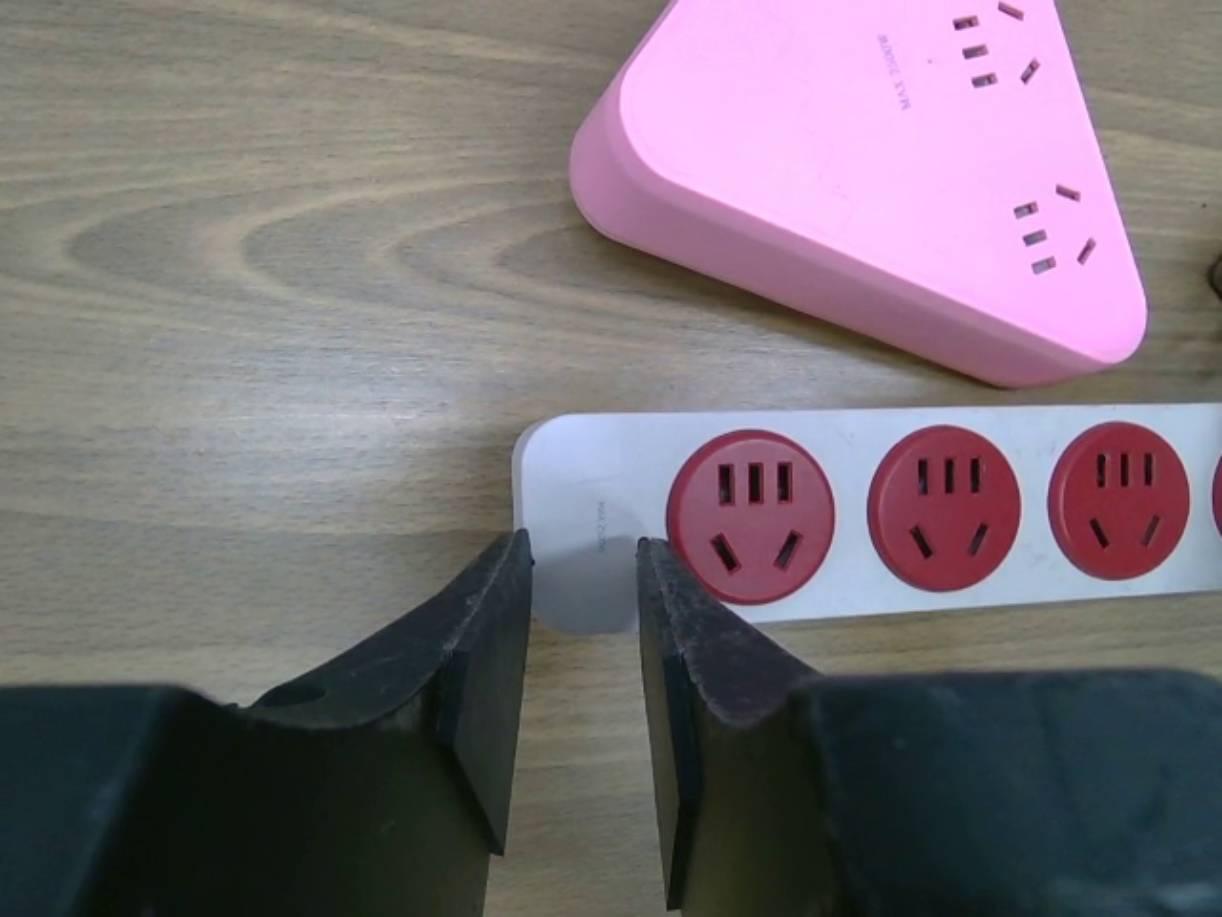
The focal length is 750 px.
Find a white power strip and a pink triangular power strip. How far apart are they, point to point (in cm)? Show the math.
White power strip: pixel (1070, 574), depth ≈ 17.3 cm
Pink triangular power strip: pixel (860, 172), depth ≈ 14.6 cm
Gap across the image ≈ 10.1 cm
Depth gap = 17.3 - 14.6 = 2.7 cm
Straight-line distance = sqrt(gap across the image^2 + depth gap^2) = sqrt(10.1^2 + 2.7^2) = 10.5 cm
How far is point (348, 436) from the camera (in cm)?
17.1
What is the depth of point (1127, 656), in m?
0.207
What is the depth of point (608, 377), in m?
0.181
